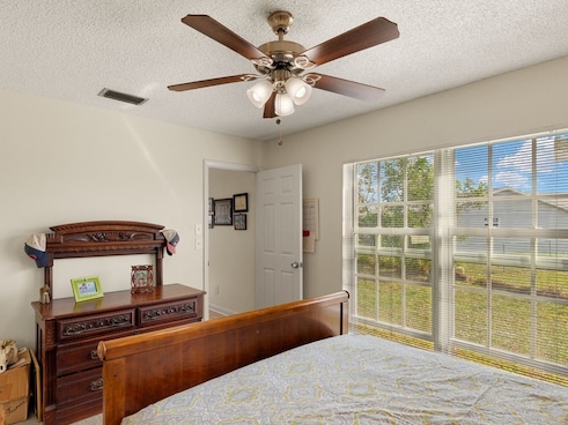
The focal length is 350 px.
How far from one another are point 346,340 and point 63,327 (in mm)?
1961

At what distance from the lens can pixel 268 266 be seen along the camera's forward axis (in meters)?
4.36

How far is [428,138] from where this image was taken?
3.08 m

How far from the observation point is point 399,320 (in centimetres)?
332

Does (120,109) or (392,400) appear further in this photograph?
(120,109)

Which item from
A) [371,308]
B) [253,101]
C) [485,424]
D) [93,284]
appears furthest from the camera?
[371,308]

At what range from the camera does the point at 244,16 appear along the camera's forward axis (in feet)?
5.97

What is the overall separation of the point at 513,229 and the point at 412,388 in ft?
5.69

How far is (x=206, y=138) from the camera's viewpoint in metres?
4.02

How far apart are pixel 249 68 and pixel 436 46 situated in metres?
1.19

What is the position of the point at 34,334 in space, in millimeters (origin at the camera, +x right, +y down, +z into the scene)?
(-2081, 1015, 2780)

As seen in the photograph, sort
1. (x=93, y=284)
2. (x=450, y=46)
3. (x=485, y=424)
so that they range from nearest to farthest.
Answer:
(x=485, y=424)
(x=450, y=46)
(x=93, y=284)

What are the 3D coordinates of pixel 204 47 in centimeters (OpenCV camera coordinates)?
(-49, -101, 212)

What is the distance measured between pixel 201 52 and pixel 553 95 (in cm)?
234

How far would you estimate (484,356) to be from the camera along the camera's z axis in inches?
110

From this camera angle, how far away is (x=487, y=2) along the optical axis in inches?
70.1

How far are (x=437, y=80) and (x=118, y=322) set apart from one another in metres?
3.10

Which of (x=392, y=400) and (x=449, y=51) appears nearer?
(x=392, y=400)

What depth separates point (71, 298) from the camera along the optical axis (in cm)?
288

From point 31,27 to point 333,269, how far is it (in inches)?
125

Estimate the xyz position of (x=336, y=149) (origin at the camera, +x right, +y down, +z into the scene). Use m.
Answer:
(0.55, -0.68, 3.80)

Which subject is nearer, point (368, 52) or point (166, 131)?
point (368, 52)

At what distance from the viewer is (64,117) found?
2.99 m
